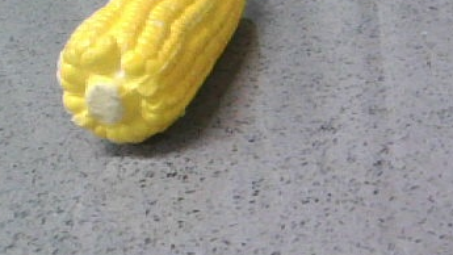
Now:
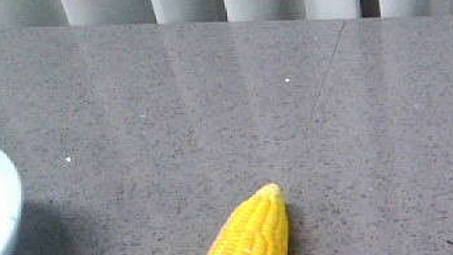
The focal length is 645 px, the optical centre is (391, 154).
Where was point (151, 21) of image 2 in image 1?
out of view
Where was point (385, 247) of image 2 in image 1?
[358, 13]
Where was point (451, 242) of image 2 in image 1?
[433, 7]
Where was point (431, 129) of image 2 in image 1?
out of view
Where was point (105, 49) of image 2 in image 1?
out of view
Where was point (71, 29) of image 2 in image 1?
out of view
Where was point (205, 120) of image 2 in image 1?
out of view
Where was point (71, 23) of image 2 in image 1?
out of view
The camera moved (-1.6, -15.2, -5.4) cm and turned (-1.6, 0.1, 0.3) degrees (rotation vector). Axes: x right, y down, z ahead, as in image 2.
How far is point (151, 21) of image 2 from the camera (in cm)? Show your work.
Match in image 1: out of view, so can't triangulate
Depth by eye ≈ 78.6 cm
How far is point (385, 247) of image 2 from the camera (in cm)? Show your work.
Match in image 1: (358, 13)
Lens distortion: small
Corrected for the turn = (358, 13) rotated by (1.6, -0.1, -0.3) degrees = (356, -6)
Shift in y = -6 − 247 = -253 px
Pixels from centre = -6 − 154 = -160 px
Depth = (focal length × move down − pixels from centre × move ahead) ÷ shift = (645 × (-15.2) − (-160) × (-5.4)) ÷ (-253) = (-9804 − 864) ÷ (-253) = -10668 ÷ (-253) = 42.2 cm
